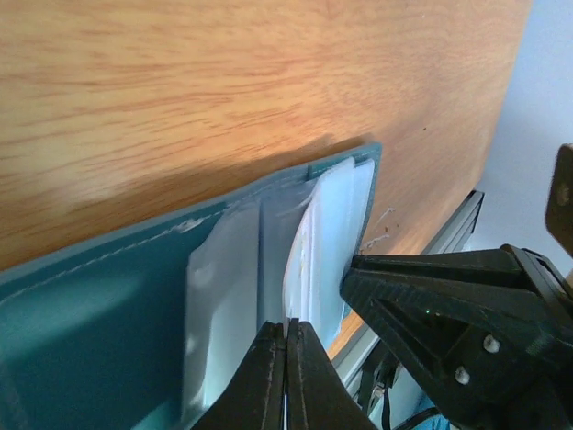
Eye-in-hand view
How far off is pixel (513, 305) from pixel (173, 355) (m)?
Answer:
0.126 m
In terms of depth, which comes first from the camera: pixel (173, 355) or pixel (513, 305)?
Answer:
pixel (173, 355)
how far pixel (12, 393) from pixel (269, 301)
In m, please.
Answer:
0.074 m
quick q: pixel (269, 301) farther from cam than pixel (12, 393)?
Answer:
yes
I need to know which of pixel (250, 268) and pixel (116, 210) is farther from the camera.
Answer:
pixel (250, 268)
